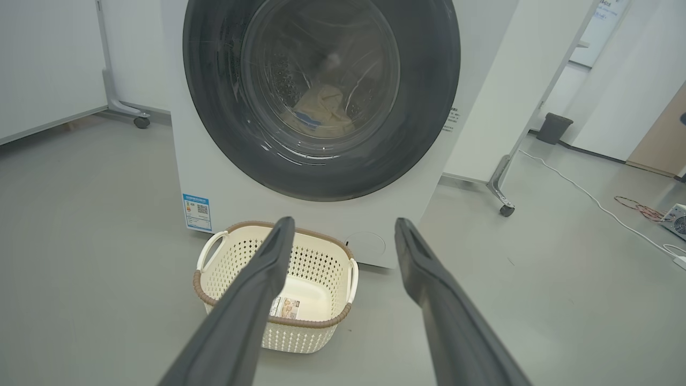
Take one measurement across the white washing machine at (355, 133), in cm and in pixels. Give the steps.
Physical size ≈ 57.1 cm
Endpoints: (173, 133), (459, 133)
Apparent size = 459 - 173 = 286 px
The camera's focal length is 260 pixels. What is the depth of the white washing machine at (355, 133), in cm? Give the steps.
Depth = focal length · physical size / apparent size = 260 · 57.1 / 286 = 51.9 cm
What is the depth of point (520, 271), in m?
0.850
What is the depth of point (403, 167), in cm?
49.7
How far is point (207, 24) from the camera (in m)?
0.409
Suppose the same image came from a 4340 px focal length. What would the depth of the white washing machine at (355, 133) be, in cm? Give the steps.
Depth = focal length · physical size / apparent size = 4340 · 57.1 / 286 = 866.5 cm
